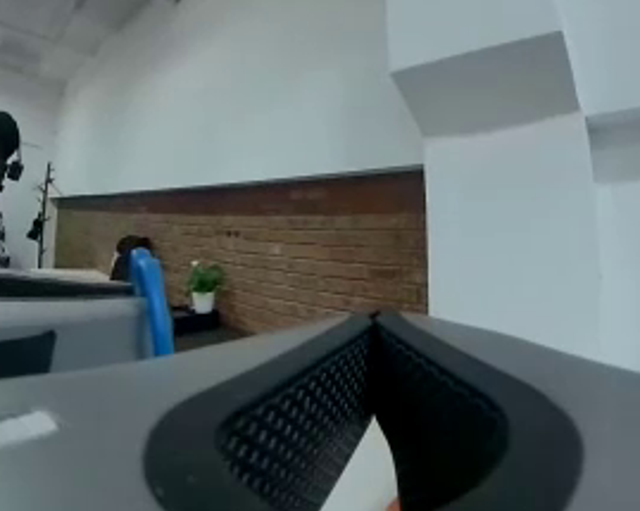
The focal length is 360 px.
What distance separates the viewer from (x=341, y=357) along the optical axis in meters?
0.096

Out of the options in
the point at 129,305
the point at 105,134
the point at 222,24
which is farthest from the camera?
the point at 105,134

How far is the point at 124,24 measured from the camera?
9.523 ft

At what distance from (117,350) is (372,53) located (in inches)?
45.88

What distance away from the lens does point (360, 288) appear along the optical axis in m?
1.312

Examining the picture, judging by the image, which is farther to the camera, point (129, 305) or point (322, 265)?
point (322, 265)

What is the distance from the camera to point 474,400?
0.229ft

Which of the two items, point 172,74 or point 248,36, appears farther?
point 172,74

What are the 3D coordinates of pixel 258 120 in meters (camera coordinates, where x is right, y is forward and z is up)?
(-0.274, 1.440, 0.554)

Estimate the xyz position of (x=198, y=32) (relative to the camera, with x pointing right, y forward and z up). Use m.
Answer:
(-0.779, 1.837, 1.269)

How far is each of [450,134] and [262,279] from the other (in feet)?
3.568

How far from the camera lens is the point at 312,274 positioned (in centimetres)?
145.7

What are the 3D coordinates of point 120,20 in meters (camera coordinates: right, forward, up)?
(-2.135, 2.932, 2.180)

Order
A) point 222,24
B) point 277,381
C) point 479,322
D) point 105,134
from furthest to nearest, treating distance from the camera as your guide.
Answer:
point 105,134
point 222,24
point 479,322
point 277,381

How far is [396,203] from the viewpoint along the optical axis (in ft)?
3.872

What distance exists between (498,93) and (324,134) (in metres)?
0.650

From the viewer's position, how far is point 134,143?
238.6 centimetres

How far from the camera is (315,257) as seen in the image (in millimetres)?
1443

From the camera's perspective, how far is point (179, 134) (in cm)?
190.8

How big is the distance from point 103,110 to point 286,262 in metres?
2.751

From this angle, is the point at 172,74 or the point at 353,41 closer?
the point at 353,41

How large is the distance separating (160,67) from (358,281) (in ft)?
6.582

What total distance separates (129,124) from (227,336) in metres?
1.823
